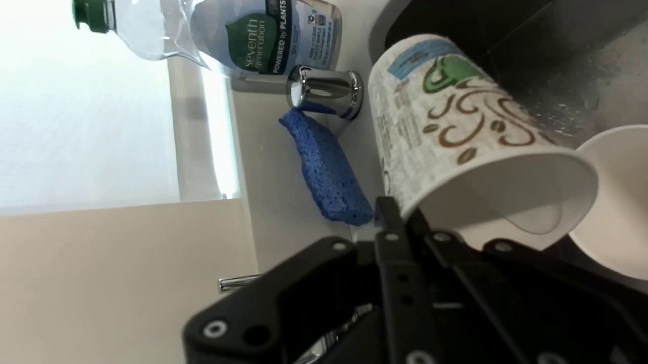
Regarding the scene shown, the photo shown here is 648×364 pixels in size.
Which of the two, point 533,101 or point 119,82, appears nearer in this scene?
point 533,101

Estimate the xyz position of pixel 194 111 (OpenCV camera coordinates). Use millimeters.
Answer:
(-158, -85, 441)

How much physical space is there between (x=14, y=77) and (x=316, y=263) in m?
0.463

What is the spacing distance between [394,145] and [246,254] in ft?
0.746

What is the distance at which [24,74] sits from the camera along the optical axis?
15.92 inches

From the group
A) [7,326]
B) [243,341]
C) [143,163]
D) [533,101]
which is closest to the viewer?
[243,341]

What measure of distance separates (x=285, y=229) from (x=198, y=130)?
17.6cm

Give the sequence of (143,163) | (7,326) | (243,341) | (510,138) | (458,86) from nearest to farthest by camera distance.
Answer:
(243,341) → (510,138) → (458,86) → (7,326) → (143,163)

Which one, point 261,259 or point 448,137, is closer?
point 448,137

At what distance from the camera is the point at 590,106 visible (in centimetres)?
33.6

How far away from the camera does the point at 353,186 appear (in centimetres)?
33.5

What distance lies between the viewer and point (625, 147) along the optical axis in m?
0.220

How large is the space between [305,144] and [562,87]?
25.2cm

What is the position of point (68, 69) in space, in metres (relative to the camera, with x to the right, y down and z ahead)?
(-0.292, -0.129, 0.420)

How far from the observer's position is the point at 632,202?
0.756 ft

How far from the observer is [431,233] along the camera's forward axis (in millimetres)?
132

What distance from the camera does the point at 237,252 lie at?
34.7cm

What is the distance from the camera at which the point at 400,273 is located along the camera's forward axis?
3.92 inches

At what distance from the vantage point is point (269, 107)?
1.280 feet

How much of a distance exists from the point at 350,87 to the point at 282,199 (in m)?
0.125

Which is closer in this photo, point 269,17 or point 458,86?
point 458,86

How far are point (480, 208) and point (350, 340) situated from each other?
131 mm

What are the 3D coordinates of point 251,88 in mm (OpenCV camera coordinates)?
(-78, -98, 383)
